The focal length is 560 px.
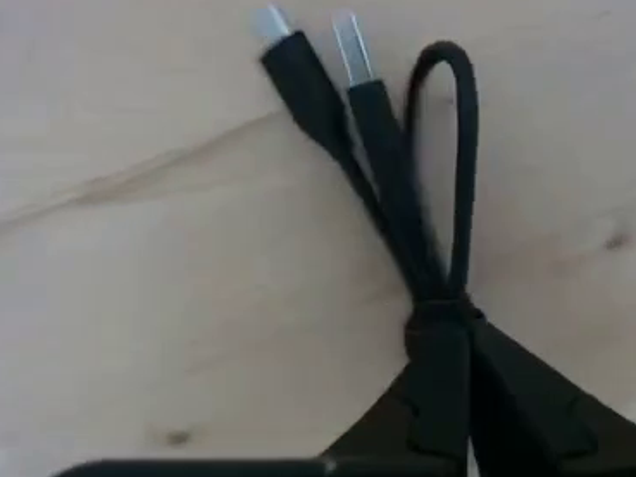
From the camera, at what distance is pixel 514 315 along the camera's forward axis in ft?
0.397

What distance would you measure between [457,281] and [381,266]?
18 millimetres

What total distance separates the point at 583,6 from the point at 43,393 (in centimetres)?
14.3

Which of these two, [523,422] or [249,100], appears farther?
[249,100]

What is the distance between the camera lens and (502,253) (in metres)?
0.119

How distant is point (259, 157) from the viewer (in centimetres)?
12.0

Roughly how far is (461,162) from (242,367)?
0.215ft

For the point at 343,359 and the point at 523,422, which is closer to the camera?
the point at 523,422

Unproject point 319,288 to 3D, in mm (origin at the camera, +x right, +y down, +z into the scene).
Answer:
(1, 11, 124)

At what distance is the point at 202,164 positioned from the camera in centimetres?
12.1

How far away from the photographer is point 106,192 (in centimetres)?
12.4

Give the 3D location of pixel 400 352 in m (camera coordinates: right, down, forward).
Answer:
(0.019, 0.026, 0.124)

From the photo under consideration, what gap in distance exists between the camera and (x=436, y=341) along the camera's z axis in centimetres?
9.1

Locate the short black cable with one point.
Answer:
(423,185)

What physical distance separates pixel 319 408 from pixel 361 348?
0.67 inches

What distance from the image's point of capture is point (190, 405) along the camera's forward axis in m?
0.130

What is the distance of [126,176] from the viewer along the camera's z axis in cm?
12.3
